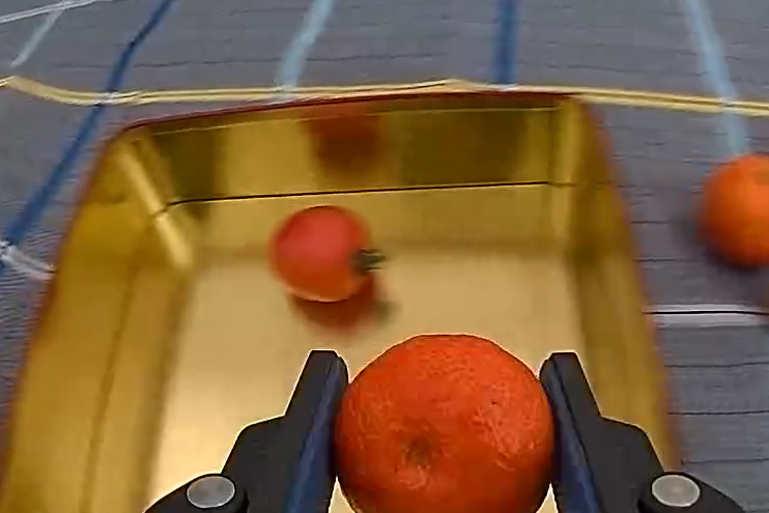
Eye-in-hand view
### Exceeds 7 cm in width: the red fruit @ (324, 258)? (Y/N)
N

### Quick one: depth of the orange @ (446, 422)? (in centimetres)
about 9.2 cm

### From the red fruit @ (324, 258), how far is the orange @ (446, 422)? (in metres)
about 0.120 m

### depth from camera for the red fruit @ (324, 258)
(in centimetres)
about 20.4 cm

